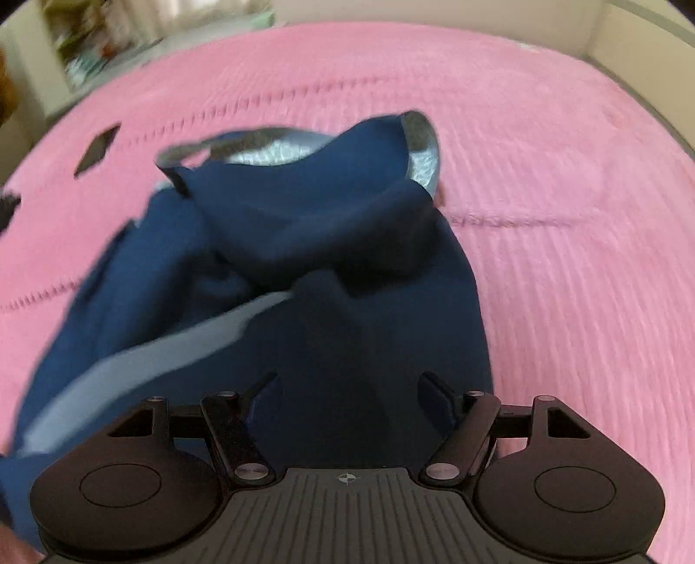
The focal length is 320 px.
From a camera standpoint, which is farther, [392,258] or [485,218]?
[485,218]

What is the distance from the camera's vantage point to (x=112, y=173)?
14.61 inches

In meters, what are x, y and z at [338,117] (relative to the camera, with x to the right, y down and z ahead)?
(-0.014, -0.237, 0.368)

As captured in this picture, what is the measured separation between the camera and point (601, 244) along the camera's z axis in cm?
23.8

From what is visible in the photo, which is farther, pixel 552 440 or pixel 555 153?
pixel 555 153

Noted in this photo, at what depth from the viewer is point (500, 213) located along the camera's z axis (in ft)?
0.870

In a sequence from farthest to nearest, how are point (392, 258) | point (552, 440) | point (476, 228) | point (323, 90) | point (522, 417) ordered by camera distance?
point (323, 90) → point (476, 228) → point (392, 258) → point (522, 417) → point (552, 440)

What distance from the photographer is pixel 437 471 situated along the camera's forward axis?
0.056m

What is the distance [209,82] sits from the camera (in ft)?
1.640

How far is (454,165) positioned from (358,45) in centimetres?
49.6

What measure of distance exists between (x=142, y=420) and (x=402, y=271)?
0.511 ft

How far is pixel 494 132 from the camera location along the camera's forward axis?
336mm

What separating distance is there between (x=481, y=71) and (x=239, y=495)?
677 millimetres

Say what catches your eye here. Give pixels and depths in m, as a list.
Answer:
- pink bedspread (564, 182): 0.285 m

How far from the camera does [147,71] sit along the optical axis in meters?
0.683

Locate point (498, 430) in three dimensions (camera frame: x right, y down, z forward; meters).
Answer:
(0.043, 0.037, 0.080)

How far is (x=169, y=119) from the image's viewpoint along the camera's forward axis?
0.432 metres

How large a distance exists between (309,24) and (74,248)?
3.001 ft
